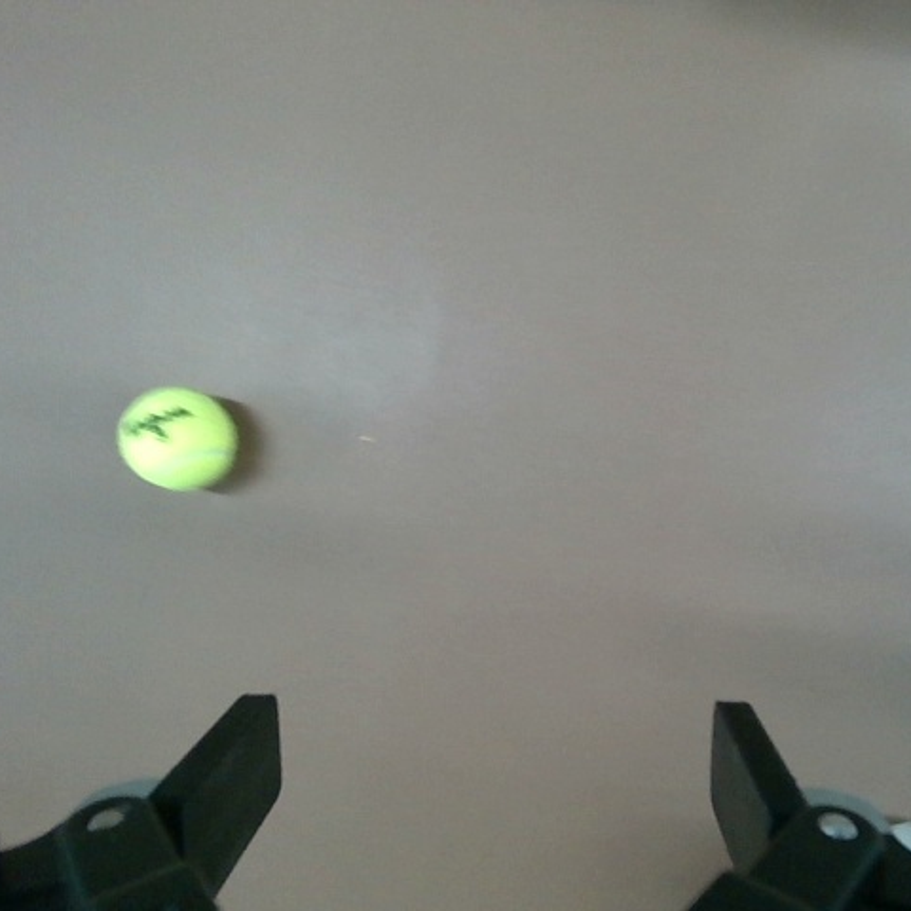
Determine the displacement, expressed in the gripper frame, that brings the fingertips to the tennis ball.
Answer: left by 22.6 centimeters; up by 5.2 centimeters; forward by 31.4 centimeters
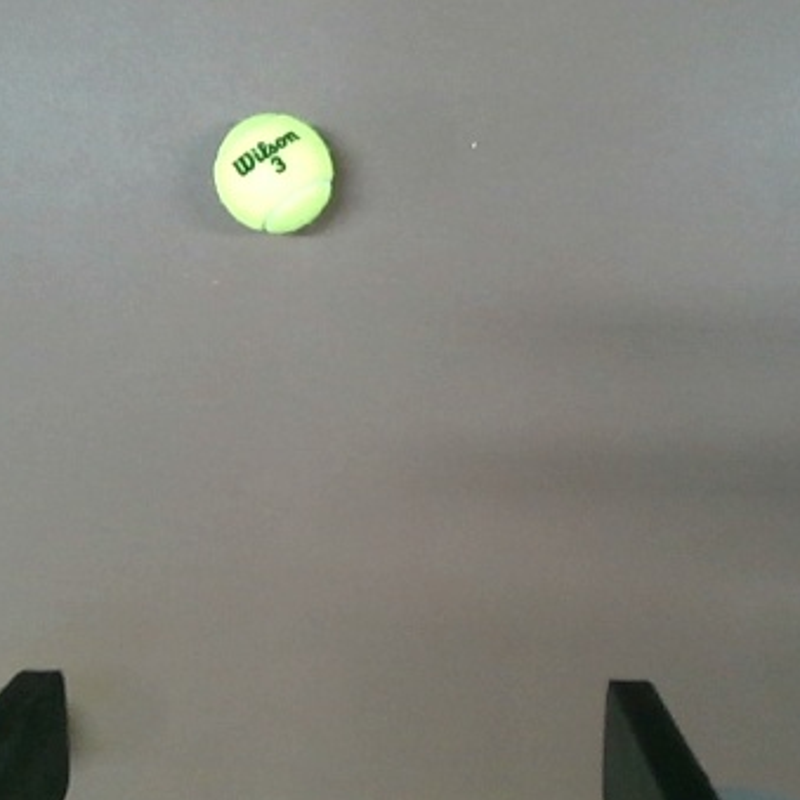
Determine the displacement, expressed in the gripper frame, that brings the fingertips to the tennis ball at (274, 168).
Answer: left by 5.7 centimeters; up by 15.2 centimeters; forward by 36.2 centimeters
